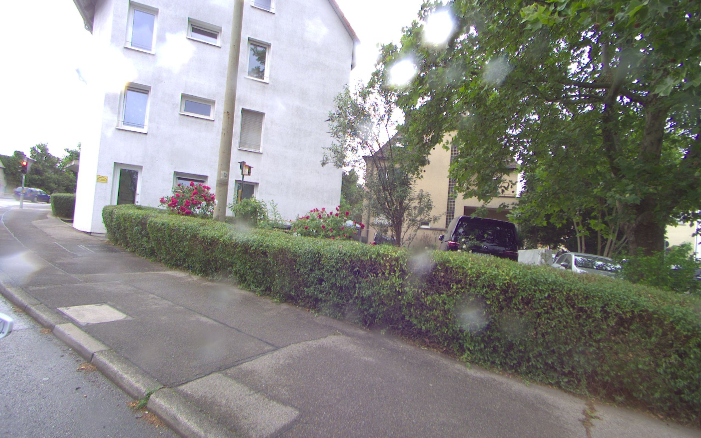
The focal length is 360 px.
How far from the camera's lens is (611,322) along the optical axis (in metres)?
3.36

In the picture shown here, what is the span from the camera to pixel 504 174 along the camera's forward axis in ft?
26.1

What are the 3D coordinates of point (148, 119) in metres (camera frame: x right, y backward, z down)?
(-7.23, -12.79, -3.73)

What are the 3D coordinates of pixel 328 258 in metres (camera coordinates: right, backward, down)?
(-0.34, -5.01, 0.40)

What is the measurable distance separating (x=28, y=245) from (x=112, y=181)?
3930mm

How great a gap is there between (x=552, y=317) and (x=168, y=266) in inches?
289

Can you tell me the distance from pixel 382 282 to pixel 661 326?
269 centimetres

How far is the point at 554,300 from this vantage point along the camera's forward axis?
3.42 meters

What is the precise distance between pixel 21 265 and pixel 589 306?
8750 mm

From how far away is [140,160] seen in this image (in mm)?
12569

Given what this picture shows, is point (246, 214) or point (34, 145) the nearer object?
point (246, 214)

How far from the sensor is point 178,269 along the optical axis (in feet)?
25.1

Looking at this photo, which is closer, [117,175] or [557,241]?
[117,175]

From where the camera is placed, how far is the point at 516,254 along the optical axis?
9273mm

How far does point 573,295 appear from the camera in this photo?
3294mm

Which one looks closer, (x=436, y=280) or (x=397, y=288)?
(x=436, y=280)

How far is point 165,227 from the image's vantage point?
7.66 metres

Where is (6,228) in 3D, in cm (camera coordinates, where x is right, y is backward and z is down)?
(-1106, -1152, -1)

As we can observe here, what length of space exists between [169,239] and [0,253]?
3.32 meters

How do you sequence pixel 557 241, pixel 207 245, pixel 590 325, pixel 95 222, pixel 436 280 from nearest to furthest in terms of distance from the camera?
pixel 590 325 < pixel 436 280 < pixel 207 245 < pixel 95 222 < pixel 557 241

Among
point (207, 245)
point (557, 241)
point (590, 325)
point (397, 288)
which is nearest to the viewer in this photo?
point (590, 325)

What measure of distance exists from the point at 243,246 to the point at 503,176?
5.33 m

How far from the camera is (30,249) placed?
26.8 ft
